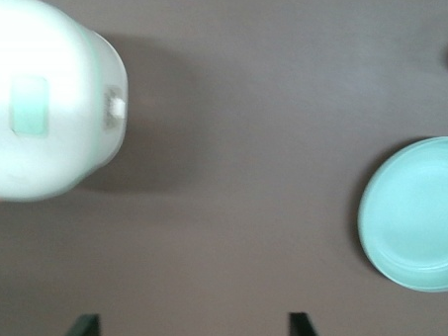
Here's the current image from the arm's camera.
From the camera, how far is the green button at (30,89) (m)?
0.278 m
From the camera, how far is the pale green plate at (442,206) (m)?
0.480 m
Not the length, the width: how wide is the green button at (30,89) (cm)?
2.6 cm
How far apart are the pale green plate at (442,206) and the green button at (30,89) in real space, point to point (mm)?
477 mm
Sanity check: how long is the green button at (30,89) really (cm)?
4.4 cm
